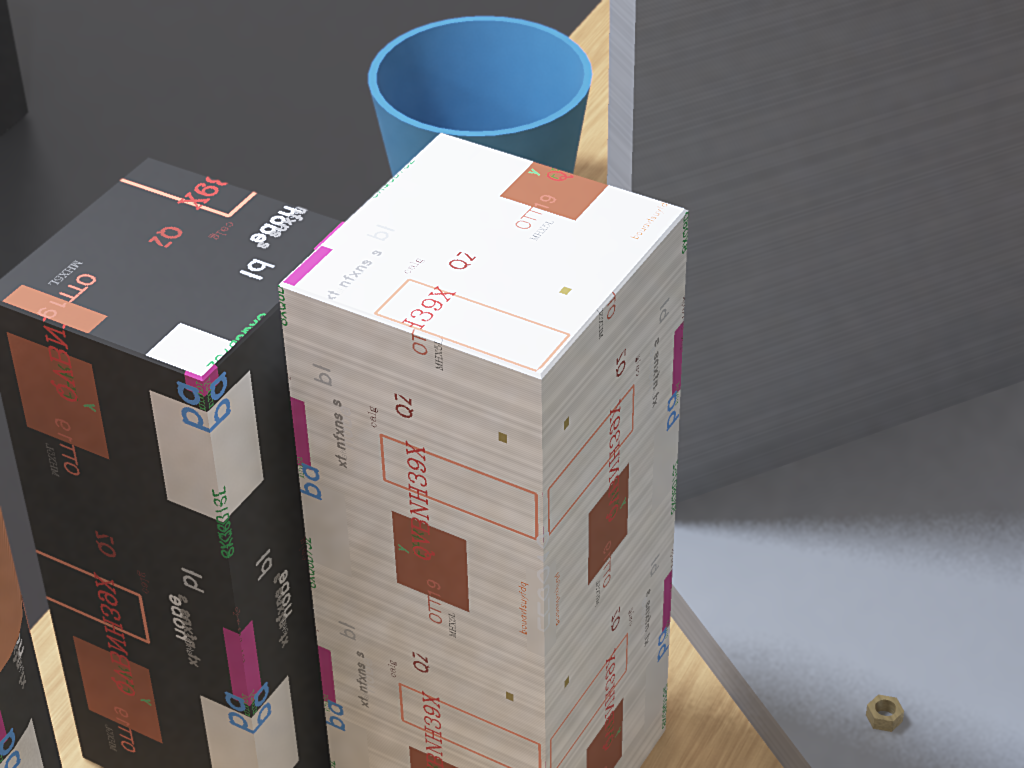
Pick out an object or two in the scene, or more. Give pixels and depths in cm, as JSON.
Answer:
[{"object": "box", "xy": [490, 464], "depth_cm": 51.0}]

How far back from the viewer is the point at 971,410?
750 mm

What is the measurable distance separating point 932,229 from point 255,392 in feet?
0.85

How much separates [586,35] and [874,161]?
33.7 cm

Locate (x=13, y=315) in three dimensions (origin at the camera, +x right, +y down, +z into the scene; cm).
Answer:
(-12.5, -1.7, 53.6)

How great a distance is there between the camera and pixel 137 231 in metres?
0.56

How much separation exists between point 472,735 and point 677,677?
116 mm

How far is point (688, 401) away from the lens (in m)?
0.69

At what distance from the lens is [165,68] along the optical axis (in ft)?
8.37

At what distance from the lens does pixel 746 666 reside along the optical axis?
65.9 centimetres

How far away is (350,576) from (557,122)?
26.7cm

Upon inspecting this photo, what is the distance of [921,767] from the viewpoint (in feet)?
2.06

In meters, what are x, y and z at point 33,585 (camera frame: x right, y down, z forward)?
(-0.425, 0.179, 1.893)

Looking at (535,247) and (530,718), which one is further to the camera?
(530,718)

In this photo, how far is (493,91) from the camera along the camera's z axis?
0.85 meters

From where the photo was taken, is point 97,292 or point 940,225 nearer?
point 97,292

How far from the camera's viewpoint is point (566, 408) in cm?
50.2

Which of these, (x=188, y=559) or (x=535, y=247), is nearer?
(x=535, y=247)
